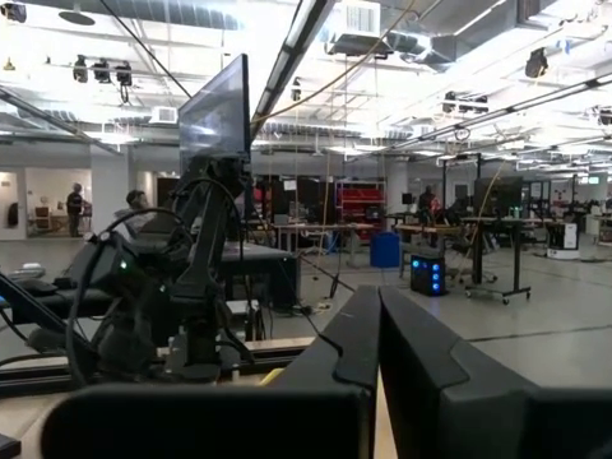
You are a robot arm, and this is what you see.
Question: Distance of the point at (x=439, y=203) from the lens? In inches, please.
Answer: 212.3 inches

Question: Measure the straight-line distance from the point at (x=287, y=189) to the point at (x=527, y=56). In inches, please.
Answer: 119.5 inches

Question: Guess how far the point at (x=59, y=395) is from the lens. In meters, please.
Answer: 0.666 meters

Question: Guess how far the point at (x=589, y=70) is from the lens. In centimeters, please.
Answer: 442.7 centimeters

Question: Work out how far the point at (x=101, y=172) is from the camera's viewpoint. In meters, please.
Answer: 5.239 meters

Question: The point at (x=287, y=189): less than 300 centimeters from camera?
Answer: no

